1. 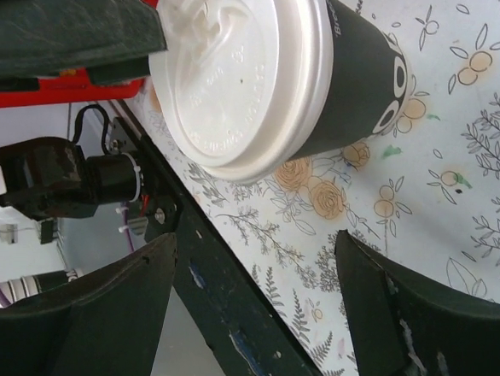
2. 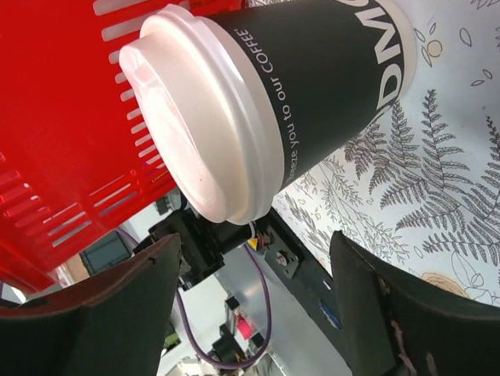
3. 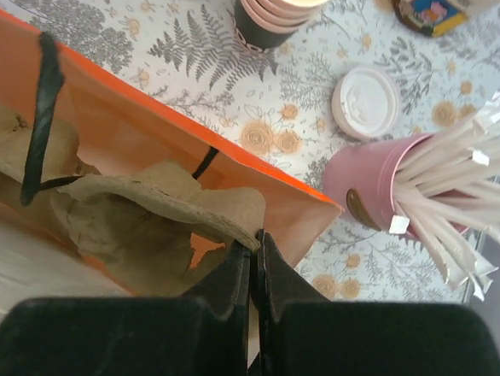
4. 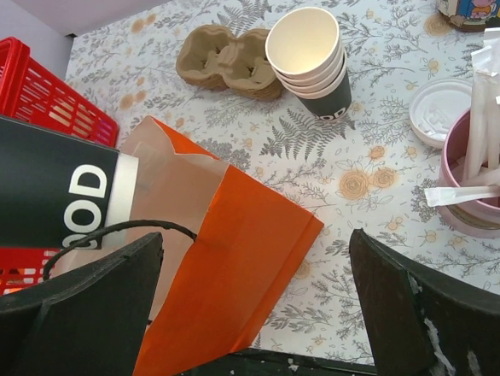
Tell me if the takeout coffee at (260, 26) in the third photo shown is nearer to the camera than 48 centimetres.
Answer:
Yes
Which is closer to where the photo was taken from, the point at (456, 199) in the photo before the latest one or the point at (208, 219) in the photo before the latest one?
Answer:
point at (208, 219) in the photo before the latest one
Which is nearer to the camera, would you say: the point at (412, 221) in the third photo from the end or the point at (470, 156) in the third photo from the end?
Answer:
point at (470, 156) in the third photo from the end
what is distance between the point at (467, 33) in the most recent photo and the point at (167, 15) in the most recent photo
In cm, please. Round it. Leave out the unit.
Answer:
60
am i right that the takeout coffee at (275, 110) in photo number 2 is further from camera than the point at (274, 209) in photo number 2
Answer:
No
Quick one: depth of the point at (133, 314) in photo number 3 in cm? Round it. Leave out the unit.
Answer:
3
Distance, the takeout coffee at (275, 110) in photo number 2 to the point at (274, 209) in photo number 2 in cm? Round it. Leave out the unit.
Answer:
27
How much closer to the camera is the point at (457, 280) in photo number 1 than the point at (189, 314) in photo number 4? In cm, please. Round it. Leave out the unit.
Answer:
12
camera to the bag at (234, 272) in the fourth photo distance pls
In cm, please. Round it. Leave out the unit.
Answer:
33
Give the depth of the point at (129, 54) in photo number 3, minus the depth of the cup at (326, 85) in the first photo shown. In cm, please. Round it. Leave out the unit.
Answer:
28
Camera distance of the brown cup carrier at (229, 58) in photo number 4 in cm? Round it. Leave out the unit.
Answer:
56
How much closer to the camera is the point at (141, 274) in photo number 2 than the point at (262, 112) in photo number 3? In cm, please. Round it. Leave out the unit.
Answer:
33
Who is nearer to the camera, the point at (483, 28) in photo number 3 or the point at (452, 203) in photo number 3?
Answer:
point at (452, 203) in photo number 3
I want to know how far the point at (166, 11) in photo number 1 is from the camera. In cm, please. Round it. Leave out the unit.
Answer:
14
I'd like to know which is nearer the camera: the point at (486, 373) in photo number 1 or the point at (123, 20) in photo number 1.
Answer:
point at (486, 373) in photo number 1
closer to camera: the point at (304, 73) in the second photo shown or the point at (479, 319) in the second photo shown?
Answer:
point at (479, 319) in the second photo shown
